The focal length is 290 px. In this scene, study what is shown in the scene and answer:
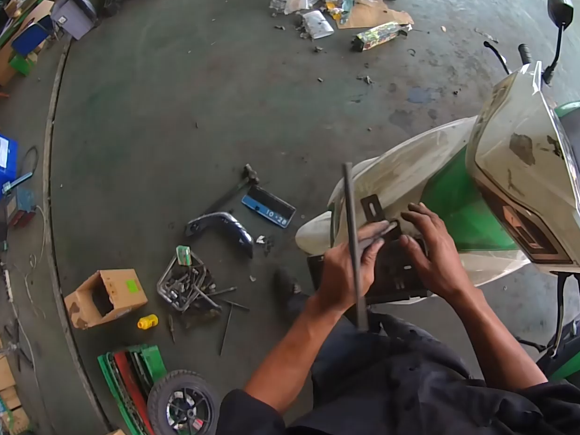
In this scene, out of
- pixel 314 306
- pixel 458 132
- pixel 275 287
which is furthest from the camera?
pixel 275 287

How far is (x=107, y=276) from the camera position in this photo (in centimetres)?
122.9

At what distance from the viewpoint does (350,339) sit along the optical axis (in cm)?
62.3

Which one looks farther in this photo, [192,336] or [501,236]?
[192,336]

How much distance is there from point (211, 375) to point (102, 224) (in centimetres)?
112.7

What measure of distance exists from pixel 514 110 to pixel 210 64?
173.0 cm

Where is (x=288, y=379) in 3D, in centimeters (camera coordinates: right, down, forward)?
(-0.8, 24.0, 38.0)

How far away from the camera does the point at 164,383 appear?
1087 mm

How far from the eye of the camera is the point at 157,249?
58.60 inches

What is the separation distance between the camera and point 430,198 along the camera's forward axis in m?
0.53

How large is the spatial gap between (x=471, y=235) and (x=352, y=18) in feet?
5.83

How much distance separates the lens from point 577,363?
0.63m

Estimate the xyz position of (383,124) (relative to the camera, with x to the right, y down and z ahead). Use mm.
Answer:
(494, -510, 1451)

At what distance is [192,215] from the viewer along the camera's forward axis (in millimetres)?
1490

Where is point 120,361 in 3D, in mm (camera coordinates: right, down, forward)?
(-958, 757, 1234)

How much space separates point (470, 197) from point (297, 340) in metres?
0.42

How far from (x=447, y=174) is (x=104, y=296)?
5.094 feet

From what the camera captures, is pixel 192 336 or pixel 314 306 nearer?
pixel 314 306

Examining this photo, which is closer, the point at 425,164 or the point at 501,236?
the point at 501,236

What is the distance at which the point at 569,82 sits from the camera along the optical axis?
145.4 centimetres

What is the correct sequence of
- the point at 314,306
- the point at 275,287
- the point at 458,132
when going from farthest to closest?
the point at 275,287 > the point at 458,132 > the point at 314,306

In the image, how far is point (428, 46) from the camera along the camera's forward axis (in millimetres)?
1503

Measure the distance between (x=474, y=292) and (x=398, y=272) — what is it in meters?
0.25
